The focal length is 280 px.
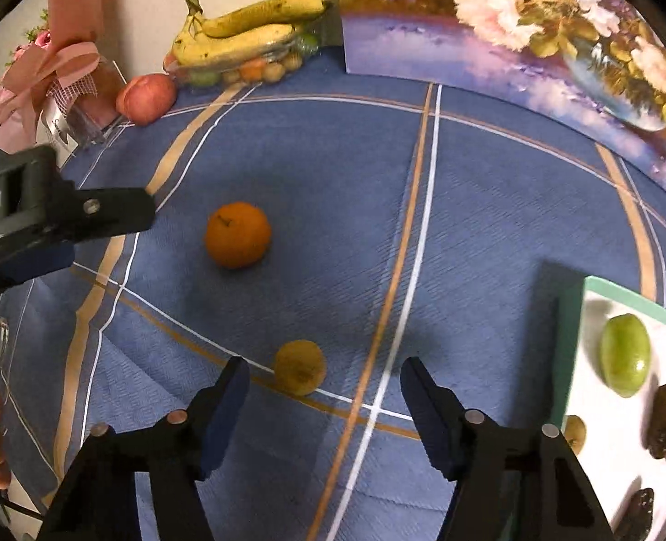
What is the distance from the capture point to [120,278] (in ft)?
0.58

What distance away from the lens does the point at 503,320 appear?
5.15 inches

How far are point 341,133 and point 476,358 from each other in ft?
0.60

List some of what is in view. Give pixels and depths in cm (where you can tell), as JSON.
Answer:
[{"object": "green fruit", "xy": [625, 361]}, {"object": "small yellow-brown fruit", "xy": [299, 366], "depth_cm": 12.0}, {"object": "orange", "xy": [237, 234], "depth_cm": 14.5}, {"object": "wrapped pink bouquet", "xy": [50, 79]}]

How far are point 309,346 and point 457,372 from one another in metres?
0.07

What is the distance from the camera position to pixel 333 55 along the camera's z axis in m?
0.28

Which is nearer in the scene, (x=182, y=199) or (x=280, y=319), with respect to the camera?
(x=280, y=319)

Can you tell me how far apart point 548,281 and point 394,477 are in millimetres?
141

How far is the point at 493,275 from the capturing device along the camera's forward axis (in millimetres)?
141

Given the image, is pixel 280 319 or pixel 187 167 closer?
pixel 280 319

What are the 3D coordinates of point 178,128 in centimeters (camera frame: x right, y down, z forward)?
(-17.4, -16.6, 25.6)

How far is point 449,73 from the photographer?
21.5 cm

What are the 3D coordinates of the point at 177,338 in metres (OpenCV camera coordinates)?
(-0.097, 0.041, 0.152)

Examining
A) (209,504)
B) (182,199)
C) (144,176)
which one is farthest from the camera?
(144,176)

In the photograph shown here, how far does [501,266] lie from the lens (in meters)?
0.14

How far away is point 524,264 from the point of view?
14.0 centimetres

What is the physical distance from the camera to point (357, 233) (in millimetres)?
163

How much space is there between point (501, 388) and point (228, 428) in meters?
0.13
